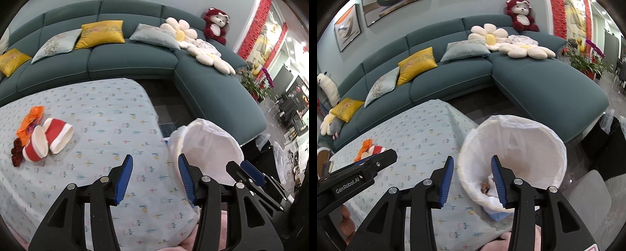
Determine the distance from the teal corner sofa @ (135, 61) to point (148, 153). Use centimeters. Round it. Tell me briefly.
Best guess: 71 cm.
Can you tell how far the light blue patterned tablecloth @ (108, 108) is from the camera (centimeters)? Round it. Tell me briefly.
I'd say 35 cm.
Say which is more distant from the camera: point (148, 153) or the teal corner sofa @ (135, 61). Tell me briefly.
I'd go with the teal corner sofa @ (135, 61).
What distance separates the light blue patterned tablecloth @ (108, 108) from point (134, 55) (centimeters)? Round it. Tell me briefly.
Best guess: 60 cm.
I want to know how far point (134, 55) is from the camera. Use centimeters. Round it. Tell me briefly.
Its depth is about 74 cm.
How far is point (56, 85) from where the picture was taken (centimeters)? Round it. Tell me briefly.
Looks like 61 cm.
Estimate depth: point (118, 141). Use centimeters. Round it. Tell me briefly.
Roughly 29 cm from the viewpoint.
